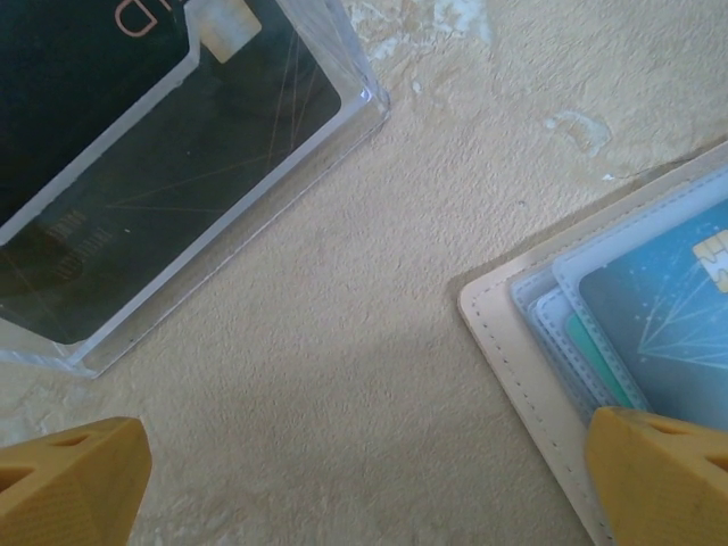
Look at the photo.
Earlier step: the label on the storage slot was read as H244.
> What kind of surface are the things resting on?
A beige, textured surface with worn patches
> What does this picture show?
A clear plastic holder with a dark card in it and an open card wallet with a blue chip card lie on a beige textured surface, with two yellow gripper fingers at the lower corners.
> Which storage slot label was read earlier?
H244
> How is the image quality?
The picture is a little soft and grainy, with dim, uneven light.
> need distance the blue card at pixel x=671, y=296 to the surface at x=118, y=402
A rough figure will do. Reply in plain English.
They're about 13 centimetres apart.
